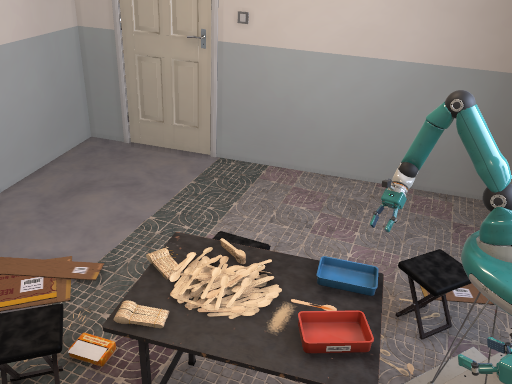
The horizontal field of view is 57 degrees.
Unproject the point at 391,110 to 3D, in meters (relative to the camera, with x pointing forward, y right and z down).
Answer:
(3.605, 1.037, -0.624)

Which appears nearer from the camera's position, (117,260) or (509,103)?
(117,260)

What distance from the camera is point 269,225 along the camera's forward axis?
3.24 metres

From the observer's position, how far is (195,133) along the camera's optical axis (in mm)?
4145

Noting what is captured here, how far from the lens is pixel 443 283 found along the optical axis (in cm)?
221.9

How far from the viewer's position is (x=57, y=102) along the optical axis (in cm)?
389.0

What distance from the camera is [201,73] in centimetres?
387.8

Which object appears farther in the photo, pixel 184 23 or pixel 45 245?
pixel 184 23

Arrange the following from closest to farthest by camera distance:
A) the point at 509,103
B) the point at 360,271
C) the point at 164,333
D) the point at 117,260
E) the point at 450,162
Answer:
the point at 164,333 < the point at 360,271 < the point at 117,260 < the point at 509,103 < the point at 450,162

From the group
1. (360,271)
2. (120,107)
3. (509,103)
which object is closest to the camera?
(360,271)

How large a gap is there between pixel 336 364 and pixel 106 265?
175.9 centimetres

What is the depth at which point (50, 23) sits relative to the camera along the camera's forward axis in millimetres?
3649

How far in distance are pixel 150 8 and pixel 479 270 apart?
3221 mm

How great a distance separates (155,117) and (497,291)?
333.5 centimetres

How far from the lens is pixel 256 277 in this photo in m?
1.71

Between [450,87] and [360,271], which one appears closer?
[360,271]

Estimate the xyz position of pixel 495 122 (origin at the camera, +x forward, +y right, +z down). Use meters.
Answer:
(3.447, 1.752, -0.508)

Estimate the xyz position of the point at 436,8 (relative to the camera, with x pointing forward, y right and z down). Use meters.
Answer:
(3.217, 1.232, -1.253)

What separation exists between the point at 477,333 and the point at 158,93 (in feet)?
9.91

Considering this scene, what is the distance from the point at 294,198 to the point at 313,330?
211.9cm

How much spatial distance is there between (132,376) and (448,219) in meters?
2.45

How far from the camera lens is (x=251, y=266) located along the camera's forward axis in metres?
1.76

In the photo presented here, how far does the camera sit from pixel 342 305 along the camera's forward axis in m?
1.63
